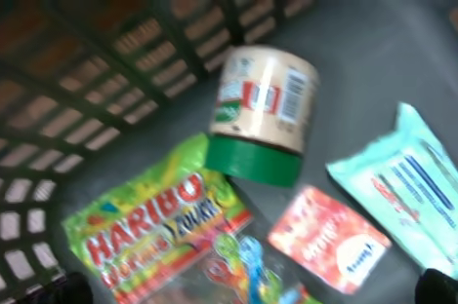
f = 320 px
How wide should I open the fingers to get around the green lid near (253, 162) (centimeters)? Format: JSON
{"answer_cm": 2.2}
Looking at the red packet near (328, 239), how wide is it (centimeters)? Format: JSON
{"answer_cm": 7.4}
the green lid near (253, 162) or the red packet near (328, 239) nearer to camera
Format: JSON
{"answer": "green lid"}
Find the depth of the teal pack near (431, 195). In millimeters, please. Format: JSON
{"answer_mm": 222}
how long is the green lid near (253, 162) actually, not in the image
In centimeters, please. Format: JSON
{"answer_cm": 6.2}
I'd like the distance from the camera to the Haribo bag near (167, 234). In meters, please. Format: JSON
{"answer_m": 0.236}
